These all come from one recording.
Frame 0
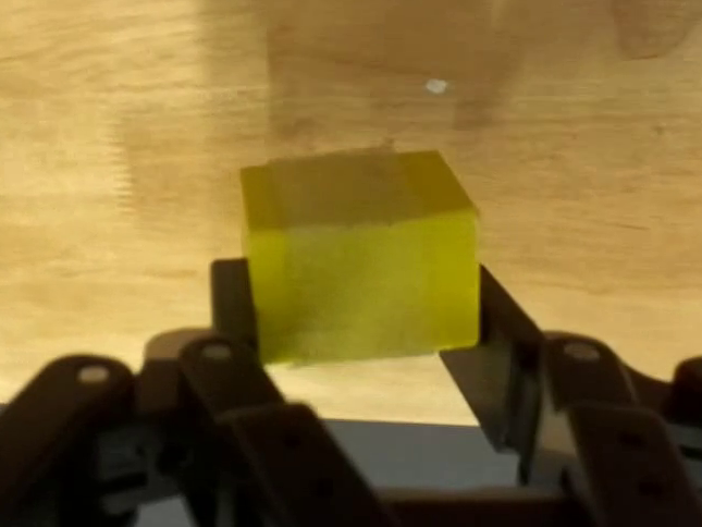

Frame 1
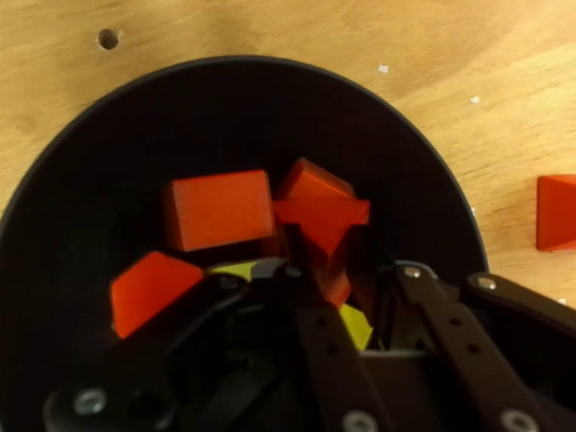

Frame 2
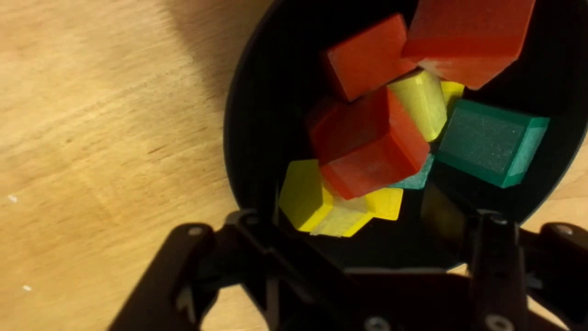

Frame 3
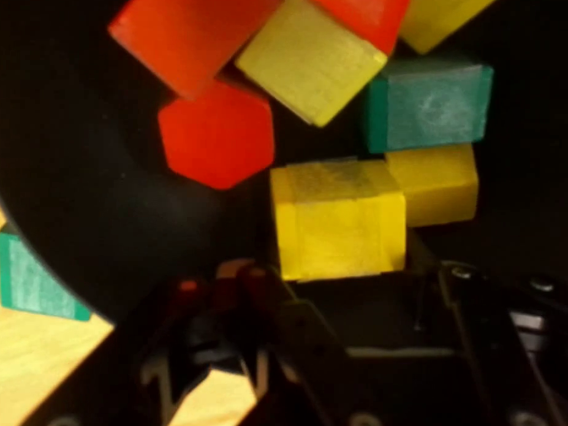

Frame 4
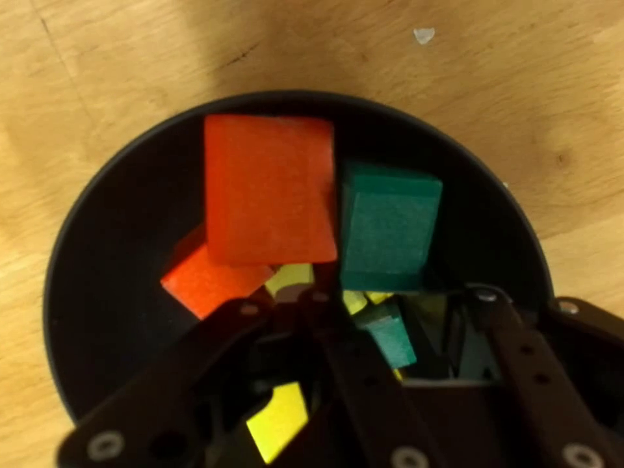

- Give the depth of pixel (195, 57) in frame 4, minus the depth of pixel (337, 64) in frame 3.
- 7.7 cm
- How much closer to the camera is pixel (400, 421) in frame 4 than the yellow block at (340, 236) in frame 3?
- 6.6 cm
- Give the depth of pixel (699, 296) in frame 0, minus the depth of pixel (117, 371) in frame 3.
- 18.2 cm
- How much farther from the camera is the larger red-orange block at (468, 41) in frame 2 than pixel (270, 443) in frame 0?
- 4.2 cm
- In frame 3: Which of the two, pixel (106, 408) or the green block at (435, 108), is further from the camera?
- the green block at (435, 108)
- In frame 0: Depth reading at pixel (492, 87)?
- 21.4 cm
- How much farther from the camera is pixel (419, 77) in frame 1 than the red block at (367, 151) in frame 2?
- 8.5 cm
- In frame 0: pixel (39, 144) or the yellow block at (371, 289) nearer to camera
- the yellow block at (371, 289)
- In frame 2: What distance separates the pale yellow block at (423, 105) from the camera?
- 16.3 cm
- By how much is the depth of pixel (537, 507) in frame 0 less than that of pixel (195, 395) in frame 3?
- 15.9 cm
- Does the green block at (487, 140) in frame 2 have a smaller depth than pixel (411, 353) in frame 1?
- nope
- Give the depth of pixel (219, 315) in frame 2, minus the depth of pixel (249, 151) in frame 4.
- 12.5 cm
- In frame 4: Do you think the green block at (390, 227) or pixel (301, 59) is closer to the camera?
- the green block at (390, 227)
